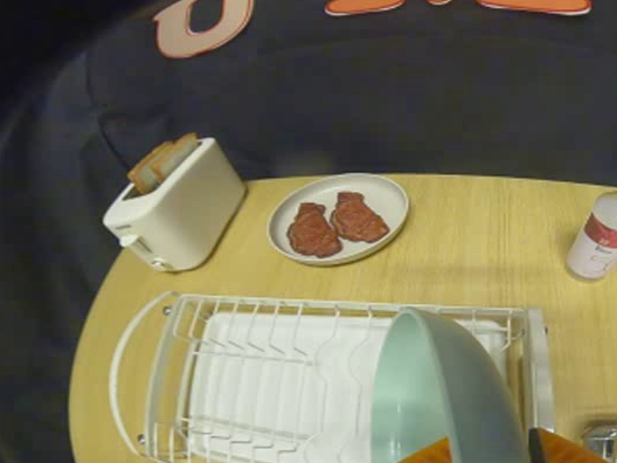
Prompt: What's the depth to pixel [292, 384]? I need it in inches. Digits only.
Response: 15.8

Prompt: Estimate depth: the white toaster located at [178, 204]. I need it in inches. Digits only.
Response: 19.8

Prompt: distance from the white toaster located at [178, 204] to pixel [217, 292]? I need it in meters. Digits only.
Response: 0.148

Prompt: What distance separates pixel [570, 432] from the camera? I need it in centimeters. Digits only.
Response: 26.4

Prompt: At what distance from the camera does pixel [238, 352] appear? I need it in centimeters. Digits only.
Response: 44.7

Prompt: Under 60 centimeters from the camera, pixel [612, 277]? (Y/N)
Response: Y

